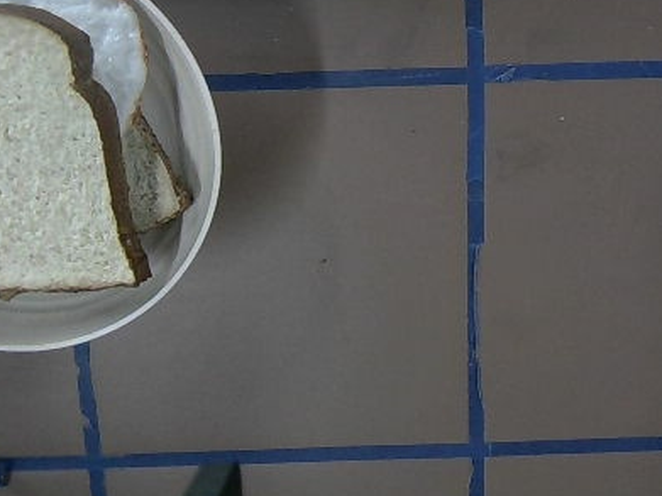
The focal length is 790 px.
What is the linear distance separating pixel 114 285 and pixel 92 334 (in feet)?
0.118

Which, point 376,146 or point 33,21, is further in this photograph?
point 376,146

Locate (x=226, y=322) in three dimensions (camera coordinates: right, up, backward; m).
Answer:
(-0.064, -0.045, -0.499)

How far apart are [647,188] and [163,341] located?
0.309 metres

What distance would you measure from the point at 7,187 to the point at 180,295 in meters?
0.149

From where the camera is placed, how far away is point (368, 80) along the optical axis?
45.1 cm

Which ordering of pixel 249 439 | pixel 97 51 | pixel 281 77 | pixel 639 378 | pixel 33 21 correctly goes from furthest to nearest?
pixel 249 439
pixel 639 378
pixel 281 77
pixel 97 51
pixel 33 21

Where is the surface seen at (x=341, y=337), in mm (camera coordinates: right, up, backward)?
(7, -55, -495)

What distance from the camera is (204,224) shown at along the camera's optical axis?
39.4 centimetres

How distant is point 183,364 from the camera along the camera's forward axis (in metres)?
0.508

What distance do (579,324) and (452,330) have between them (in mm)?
79

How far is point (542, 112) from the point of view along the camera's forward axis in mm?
446

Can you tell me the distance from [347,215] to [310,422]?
13.7 cm

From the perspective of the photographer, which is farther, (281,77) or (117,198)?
(281,77)

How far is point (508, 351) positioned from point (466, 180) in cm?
11.2

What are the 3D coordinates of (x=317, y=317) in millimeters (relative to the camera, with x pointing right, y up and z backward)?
(-8, -42, -493)

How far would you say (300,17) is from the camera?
445 millimetres

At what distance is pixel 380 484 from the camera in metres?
0.520

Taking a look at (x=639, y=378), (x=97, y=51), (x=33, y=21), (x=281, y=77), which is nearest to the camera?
(x=33, y=21)

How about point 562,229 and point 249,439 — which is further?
point 249,439

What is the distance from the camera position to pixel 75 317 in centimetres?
42.0

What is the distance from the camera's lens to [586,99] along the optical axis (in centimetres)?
44.1

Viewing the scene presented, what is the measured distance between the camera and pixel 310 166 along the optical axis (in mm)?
468
